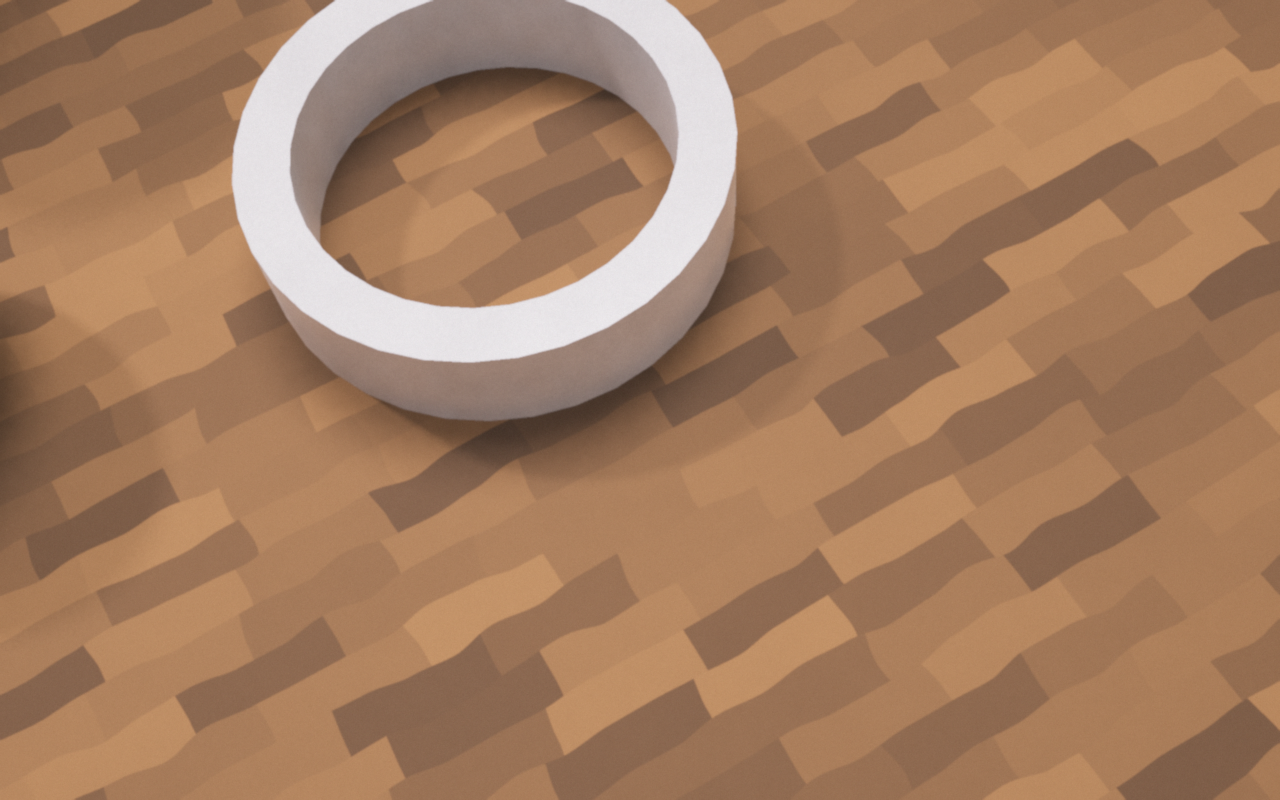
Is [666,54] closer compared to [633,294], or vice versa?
[633,294]

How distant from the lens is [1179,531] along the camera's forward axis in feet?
0.859

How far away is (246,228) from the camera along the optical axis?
0.273 meters

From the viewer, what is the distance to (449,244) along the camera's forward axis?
0.298 metres

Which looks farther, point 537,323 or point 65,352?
point 65,352

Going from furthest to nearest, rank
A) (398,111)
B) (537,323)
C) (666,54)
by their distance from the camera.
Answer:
(398,111) → (666,54) → (537,323)

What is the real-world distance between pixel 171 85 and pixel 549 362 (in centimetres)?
12.3

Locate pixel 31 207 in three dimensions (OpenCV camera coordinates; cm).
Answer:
(-13.0, -4.1, 30.7)

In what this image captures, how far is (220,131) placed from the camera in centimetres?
31.4

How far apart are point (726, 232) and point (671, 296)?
2.3 centimetres

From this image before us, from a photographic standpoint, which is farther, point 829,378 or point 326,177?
point 326,177

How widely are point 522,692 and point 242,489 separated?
0.224ft

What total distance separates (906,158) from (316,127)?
122mm

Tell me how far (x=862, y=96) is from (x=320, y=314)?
126mm

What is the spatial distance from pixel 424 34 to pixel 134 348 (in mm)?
88

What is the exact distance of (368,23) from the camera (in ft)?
0.965

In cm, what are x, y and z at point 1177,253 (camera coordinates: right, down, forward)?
(10.8, -2.9, 28.8)

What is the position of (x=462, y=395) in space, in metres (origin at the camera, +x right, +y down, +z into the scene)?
(-0.033, -0.001, 0.270)

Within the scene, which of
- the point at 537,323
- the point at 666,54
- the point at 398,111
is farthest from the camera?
the point at 398,111

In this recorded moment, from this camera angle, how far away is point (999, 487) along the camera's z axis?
26.7 cm

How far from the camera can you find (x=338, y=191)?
305 millimetres

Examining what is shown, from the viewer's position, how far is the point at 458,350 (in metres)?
0.258

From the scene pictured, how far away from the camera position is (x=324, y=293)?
26.5 centimetres
